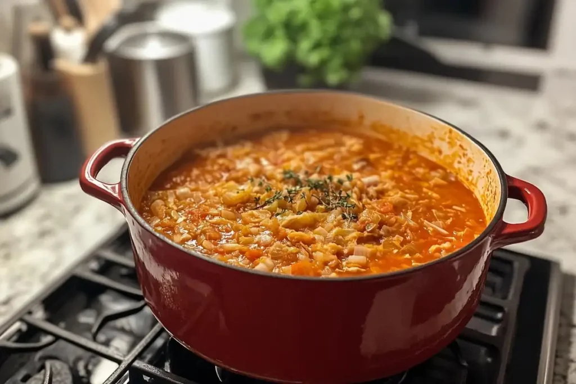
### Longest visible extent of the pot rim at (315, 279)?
28.6 cm.

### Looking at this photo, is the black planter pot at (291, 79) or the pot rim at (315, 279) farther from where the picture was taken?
The black planter pot.

